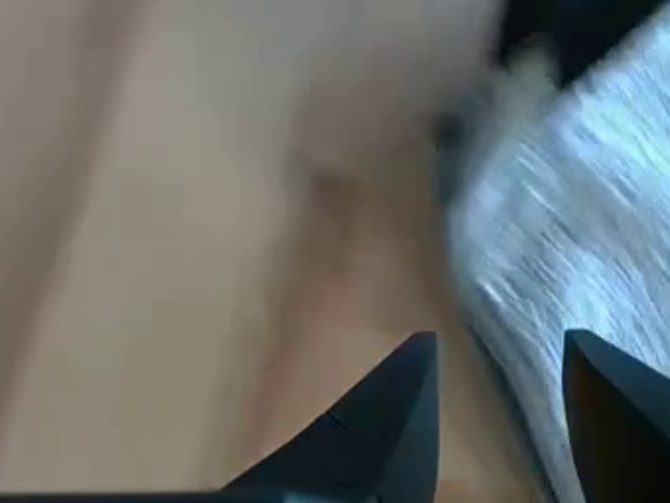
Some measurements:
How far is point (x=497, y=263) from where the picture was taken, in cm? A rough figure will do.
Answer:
14 cm
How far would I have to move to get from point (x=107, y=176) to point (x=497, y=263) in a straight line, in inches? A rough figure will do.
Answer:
3 in
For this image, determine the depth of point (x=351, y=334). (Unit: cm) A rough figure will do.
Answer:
15 cm
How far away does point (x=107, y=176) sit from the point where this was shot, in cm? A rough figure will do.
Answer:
15 cm
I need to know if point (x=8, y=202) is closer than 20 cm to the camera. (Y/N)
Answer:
Y
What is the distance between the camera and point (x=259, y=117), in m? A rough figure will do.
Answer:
0.15 m
